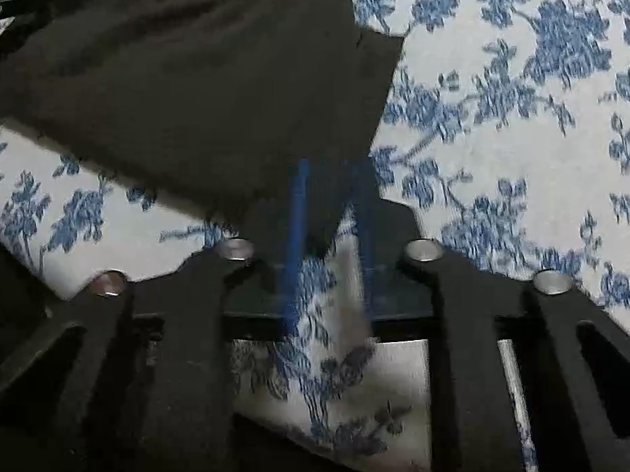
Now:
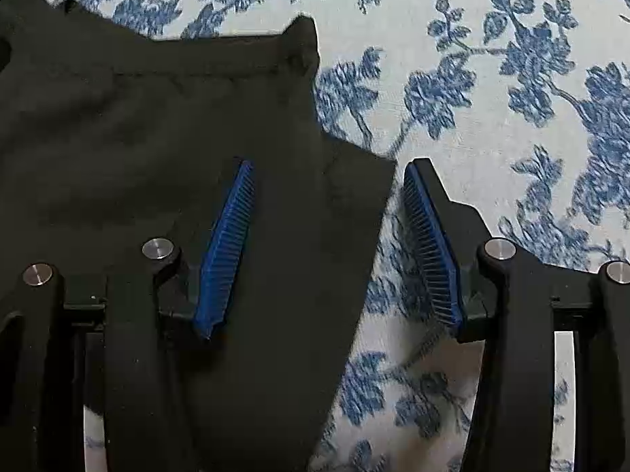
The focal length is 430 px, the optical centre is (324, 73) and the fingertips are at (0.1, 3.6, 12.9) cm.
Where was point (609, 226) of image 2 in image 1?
[551, 87]
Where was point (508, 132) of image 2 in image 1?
[480, 31]
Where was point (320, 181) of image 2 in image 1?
[352, 47]
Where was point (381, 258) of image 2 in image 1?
[393, 91]
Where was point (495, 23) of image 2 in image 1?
out of view
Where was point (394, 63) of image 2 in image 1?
out of view
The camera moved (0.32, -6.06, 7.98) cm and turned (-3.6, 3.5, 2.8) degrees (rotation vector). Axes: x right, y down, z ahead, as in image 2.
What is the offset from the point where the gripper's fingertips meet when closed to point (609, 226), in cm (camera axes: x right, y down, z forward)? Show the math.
Match in image 1: (551, 87)
Lens distortion: too large to triangulate
Depth by eye ≈ 11.2 cm
Right of the camera ≈ 9.4 cm
Down from the camera ≈ 5.1 cm
From the fingertips = (right, down, depth) − fingertips = (9.4, 5.1, 11.2) − (0.1, 3.6, 12.9) = (9.3, 1.5, -1.7) cm
Between the fingers? no
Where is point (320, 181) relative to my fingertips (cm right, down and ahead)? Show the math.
Match in image 1: (352, 47)
Lens distortion: small
Without the rotation = (352, 47) rotated by (3.6, -3.5, -2.8) degrees = (324, 19)
Parallax in y = 19 − 181 = -162 px
Pixels from centre = 19 − 73 = -54 px
Depth = (focal length × move down − pixels from centre × move ahead) / parallax = (430 × (-6.06) − (-54) × 7.98) / (-162) = (-2605.8 − (-430.92)) / (-162) = -2174.88 / (-162) = 13.4 cm
Right of the camera = (x − centre x) × depth / focal length = (320 − 324) × 13.4 / 430 = -0.1 cm
Down from the camera = (y − centre y) × depth / focal length = (181 − 73) × 13.4 / 430 = 3.4 cm
From the fingertips = (right, down, depth) − fingertips = (-0.1, 3.4, 13.4) − (0.1, 3.6, 12.9) = (-0.2, -0.2, 0.5) cm
Between the fingers? maybe
